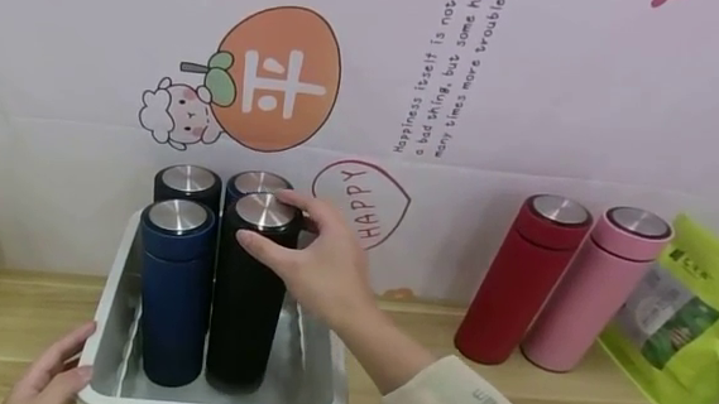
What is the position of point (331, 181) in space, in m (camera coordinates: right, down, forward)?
(-0.033, -0.025, 0.680)

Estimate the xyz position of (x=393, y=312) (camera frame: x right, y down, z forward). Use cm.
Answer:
(4.1, 15.7, 77.4)

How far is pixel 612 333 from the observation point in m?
0.777

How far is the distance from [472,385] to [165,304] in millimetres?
291

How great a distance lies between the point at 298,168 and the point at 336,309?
10.92 inches

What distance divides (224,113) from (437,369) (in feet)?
1.179

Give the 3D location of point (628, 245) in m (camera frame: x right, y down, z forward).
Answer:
(0.251, 0.049, 0.635)

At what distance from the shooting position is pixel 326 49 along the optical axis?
584mm

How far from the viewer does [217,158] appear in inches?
25.14

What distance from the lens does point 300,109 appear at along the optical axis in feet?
2.027

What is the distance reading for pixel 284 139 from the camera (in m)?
0.636

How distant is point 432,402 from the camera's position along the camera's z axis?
374 mm

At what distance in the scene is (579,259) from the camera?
2.169ft

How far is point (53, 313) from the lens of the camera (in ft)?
2.135

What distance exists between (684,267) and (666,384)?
0.144 metres

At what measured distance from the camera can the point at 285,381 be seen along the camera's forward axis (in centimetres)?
62.7
